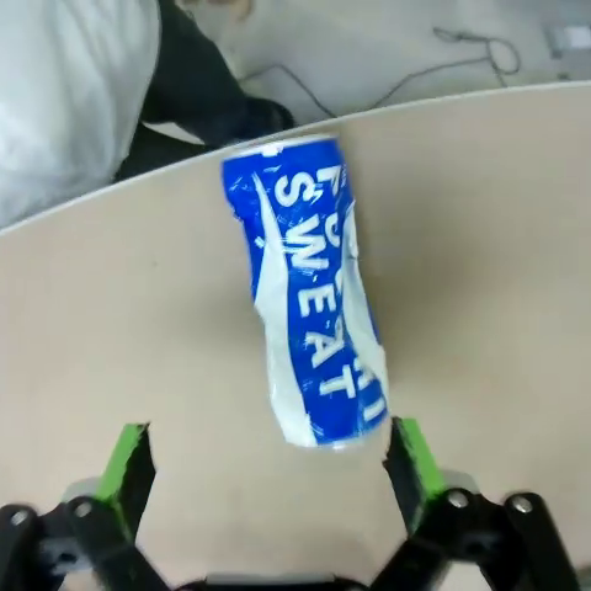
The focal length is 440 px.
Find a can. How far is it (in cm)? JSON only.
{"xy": [289, 193], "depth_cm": 16.6}
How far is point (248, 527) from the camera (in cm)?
27.7
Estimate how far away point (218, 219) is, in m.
0.225
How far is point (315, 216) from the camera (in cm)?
16.9
